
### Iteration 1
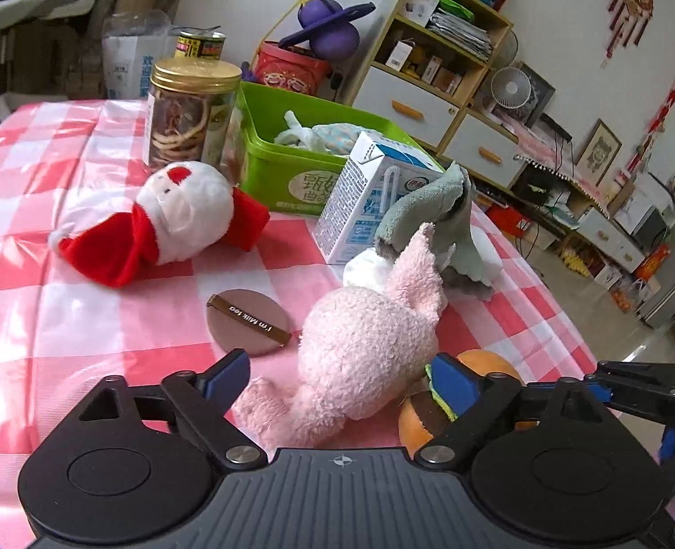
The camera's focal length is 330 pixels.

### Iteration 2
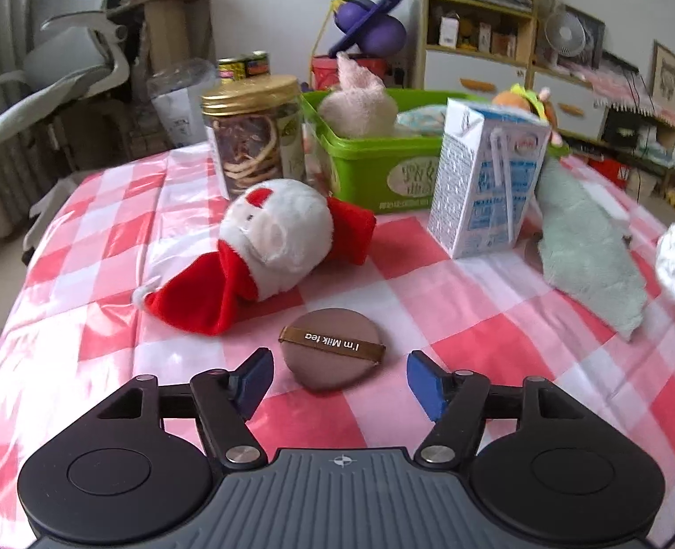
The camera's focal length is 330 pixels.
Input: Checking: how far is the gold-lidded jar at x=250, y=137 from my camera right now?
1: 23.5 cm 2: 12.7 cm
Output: 1: 23.5 cm
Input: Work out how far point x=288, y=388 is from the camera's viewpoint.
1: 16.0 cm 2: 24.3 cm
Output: 1: 16.0 cm
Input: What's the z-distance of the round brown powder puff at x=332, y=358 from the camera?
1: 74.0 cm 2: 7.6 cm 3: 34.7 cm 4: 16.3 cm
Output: 4: 16.3 cm
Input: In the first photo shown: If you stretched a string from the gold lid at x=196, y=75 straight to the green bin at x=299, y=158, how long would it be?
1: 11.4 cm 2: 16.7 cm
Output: 1: 11.4 cm
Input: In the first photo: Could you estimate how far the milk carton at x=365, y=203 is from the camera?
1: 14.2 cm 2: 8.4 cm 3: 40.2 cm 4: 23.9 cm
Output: 4: 23.9 cm
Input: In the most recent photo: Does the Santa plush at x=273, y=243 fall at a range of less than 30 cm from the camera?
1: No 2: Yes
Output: 2: Yes
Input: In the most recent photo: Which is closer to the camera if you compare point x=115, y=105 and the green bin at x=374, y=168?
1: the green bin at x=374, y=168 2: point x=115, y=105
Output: 1: the green bin at x=374, y=168
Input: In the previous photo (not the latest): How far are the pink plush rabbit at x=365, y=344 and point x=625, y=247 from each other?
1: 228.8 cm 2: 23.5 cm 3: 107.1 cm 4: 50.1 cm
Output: 1: 228.8 cm
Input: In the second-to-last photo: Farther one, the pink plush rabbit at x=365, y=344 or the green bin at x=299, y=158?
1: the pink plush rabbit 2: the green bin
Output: 2: the green bin
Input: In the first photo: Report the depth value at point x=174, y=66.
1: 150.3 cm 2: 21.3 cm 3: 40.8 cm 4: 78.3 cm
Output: 2: 21.3 cm
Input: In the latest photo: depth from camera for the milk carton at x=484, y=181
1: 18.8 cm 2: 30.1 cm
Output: 1: 18.8 cm
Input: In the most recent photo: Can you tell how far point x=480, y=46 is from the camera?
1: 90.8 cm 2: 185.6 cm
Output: 1: 90.8 cm
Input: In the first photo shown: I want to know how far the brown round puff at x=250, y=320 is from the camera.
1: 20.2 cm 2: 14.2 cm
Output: 1: 20.2 cm
